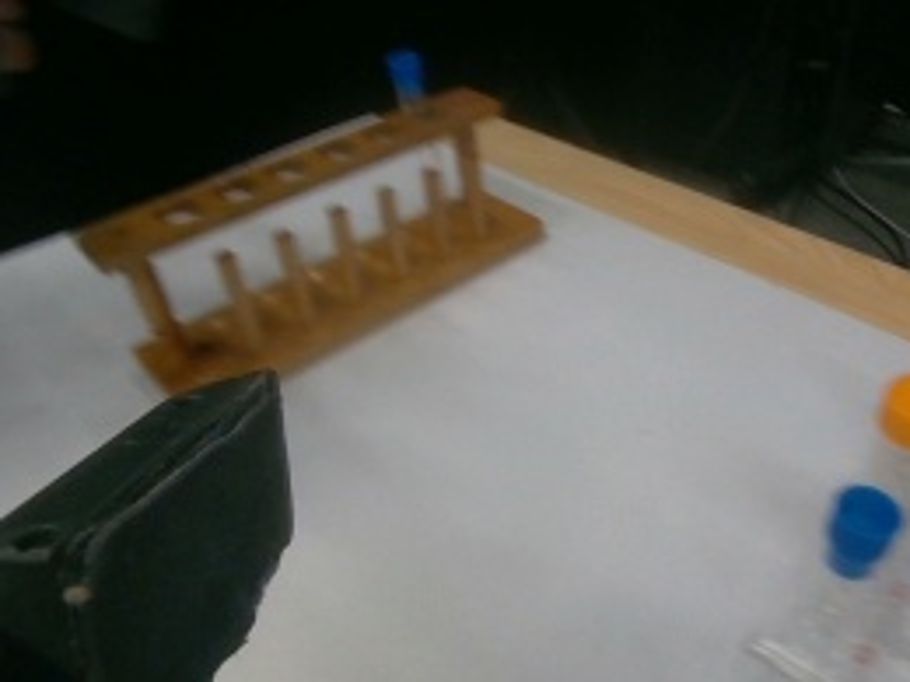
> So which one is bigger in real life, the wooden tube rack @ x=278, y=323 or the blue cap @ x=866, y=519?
the wooden tube rack
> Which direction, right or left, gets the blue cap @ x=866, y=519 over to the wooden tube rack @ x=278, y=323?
left
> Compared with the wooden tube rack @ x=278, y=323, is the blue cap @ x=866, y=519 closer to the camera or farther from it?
closer
